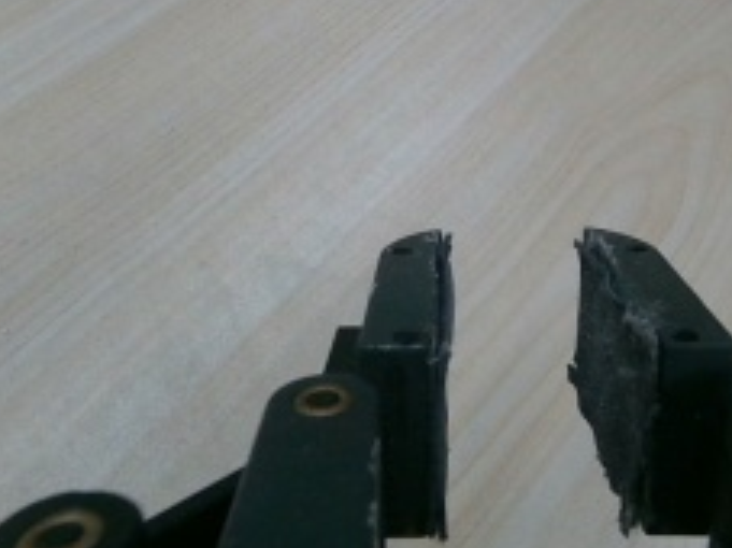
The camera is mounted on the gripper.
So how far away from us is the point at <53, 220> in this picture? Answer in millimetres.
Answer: 164
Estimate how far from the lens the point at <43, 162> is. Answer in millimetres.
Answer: 170
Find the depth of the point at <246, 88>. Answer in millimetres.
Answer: 184
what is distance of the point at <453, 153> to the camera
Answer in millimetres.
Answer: 182
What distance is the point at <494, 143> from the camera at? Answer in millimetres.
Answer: 184
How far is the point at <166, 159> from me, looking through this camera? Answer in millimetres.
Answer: 173
